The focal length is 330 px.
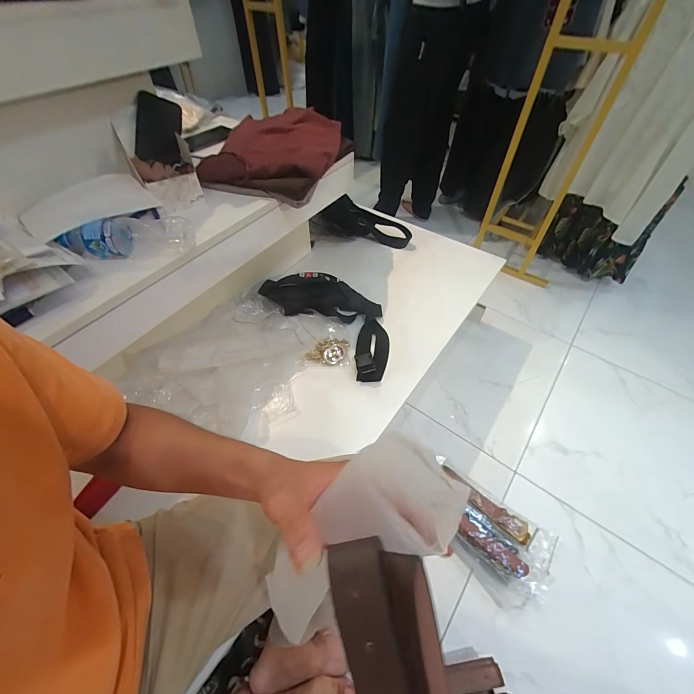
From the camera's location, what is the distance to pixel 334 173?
846 millimetres

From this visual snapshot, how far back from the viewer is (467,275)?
1.017 m

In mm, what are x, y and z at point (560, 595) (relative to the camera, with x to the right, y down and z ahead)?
(492, 571, 750)

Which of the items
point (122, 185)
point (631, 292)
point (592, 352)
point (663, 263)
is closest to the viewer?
point (122, 185)

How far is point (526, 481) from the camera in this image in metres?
0.925

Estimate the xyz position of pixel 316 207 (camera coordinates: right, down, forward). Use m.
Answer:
(-0.078, -0.355, 0.831)

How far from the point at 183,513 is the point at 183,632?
132 mm

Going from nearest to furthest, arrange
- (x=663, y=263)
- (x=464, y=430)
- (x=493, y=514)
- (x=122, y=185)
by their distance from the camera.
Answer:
(x=122, y=185), (x=493, y=514), (x=464, y=430), (x=663, y=263)

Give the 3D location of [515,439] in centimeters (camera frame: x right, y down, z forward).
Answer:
(51.7, 28.5, 100.1)

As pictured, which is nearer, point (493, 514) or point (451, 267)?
point (493, 514)

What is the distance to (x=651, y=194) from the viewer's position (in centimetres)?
109.3

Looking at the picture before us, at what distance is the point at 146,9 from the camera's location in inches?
22.43

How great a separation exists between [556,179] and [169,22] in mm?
1390

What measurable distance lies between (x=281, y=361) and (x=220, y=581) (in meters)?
0.450

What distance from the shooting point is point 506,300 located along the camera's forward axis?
1.327m

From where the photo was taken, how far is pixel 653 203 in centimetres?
110.4

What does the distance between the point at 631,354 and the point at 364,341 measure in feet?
3.565

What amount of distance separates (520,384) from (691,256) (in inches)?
56.18

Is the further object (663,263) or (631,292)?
(663,263)

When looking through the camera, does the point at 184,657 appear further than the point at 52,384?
Yes

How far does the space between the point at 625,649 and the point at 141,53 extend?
1.534m

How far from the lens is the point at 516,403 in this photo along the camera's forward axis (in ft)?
3.539

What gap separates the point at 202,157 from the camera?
842 mm
